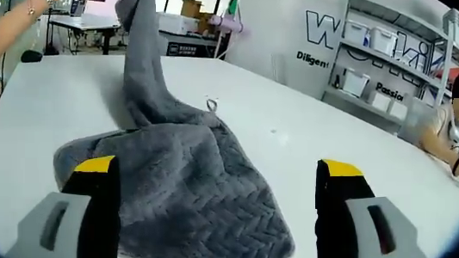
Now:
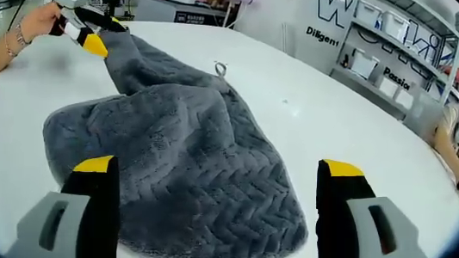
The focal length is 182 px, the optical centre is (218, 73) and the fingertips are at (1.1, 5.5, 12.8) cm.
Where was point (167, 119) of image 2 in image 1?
[164, 154]
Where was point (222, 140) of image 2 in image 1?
[213, 170]
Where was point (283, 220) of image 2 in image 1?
[270, 236]
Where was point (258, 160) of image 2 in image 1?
[246, 186]
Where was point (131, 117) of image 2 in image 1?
[132, 152]
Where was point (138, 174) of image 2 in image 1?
[141, 199]
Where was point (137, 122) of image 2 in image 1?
[137, 156]
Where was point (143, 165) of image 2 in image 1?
[145, 192]
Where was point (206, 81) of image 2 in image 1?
[198, 118]
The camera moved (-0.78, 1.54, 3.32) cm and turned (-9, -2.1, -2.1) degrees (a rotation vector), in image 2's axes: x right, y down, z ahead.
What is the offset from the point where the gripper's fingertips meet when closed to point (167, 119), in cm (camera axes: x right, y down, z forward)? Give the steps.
In image 1: (164, 154)
Lens distortion: too large to triangulate
Depth: about 17.9 cm
Right of the camera: about -5.3 cm
Down from the camera: about 4.8 cm
Offset = (right, down, depth) - fingertips = (-5.3, 4.8, 17.9) - (1.1, 5.5, 12.8) = (-6.4, -0.7, 5.1) cm
Would the fingertips close on that exact spot? no
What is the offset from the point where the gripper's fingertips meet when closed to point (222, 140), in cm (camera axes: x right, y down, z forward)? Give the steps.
In image 1: (213, 170)
Lens distortion: too large to triangulate
Depth: about 20.1 cm
Right of the camera: about 0.5 cm
Down from the camera: about 7.8 cm
Offset = (right, down, depth) - fingertips = (0.5, 7.8, 20.1) - (1.1, 5.5, 12.8) = (-0.6, 2.3, 7.3) cm
Would the fingertips close on that exact spot? no
